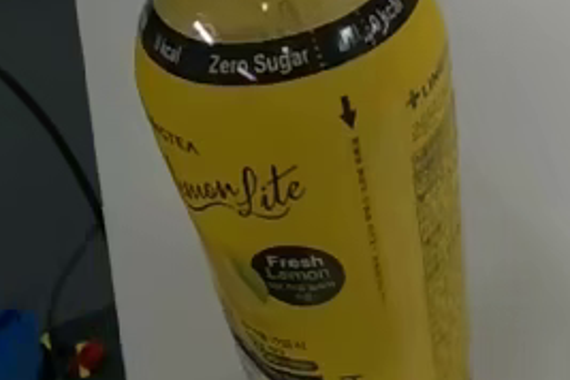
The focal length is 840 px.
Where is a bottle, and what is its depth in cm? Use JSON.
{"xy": [299, 92], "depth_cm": 14.4}
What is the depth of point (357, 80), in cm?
14.6
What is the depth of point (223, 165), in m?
0.15
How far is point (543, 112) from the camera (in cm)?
36.3
